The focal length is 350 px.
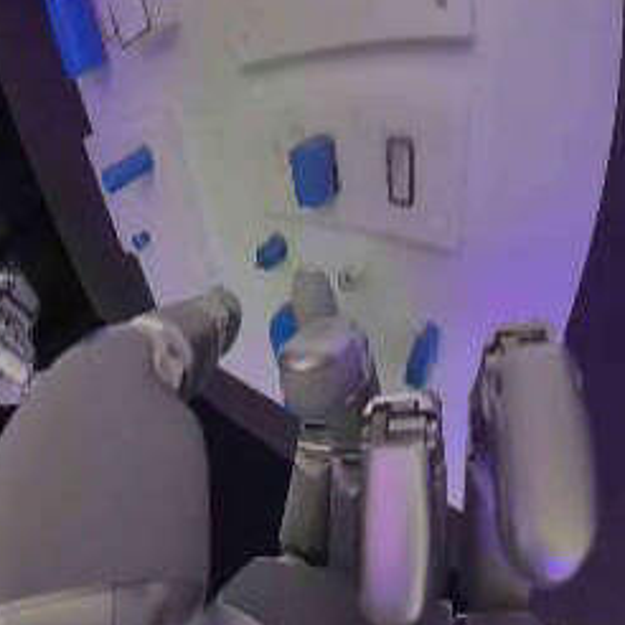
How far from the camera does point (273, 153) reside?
17.1 cm

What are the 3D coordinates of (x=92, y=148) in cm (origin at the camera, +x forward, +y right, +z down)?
(27.3, -20.4, -13.2)

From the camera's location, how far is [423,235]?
0.143 m

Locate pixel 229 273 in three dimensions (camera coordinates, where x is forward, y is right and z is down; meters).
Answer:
(0.252, -0.062, -0.024)

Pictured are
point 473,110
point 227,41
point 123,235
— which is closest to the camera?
point 473,110

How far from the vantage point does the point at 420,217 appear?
0.140 meters

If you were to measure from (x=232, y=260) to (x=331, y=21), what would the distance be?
6.04 inches

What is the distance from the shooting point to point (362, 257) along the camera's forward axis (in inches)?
6.87

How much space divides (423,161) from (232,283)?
16.9 centimetres

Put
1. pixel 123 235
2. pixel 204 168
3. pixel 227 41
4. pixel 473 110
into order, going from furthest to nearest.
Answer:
pixel 123 235 → pixel 204 168 → pixel 227 41 → pixel 473 110

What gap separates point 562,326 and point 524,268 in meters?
0.027

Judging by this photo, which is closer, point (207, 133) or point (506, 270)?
point (506, 270)

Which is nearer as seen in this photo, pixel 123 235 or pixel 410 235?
pixel 410 235

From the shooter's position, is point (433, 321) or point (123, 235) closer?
point (433, 321)

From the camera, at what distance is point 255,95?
0.161 m

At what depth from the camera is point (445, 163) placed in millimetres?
124

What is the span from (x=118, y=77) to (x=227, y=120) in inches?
4.71

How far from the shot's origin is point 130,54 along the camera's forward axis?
0.642 feet

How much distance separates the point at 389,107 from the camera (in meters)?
0.125

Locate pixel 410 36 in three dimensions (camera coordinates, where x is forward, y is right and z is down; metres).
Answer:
(0.106, 0.036, -0.078)

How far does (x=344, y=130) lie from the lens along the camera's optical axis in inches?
5.53
